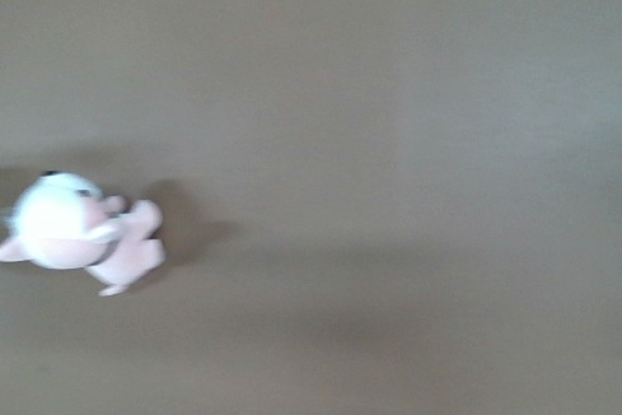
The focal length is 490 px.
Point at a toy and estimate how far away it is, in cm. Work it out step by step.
Pixel: (64, 224)
Opposite edges: (11, 210), (163, 259)
Size in pixels = √((163 − 11)² + (259 − 210)²) = 160 px
Real size ≈ 19.5 cm
Distance from the camera = focal length × real size ÷ size in pixels = 490 × 19.5 ÷ 160 = 59.7 cm
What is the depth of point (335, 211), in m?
0.612
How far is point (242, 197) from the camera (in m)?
0.645
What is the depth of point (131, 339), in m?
0.737
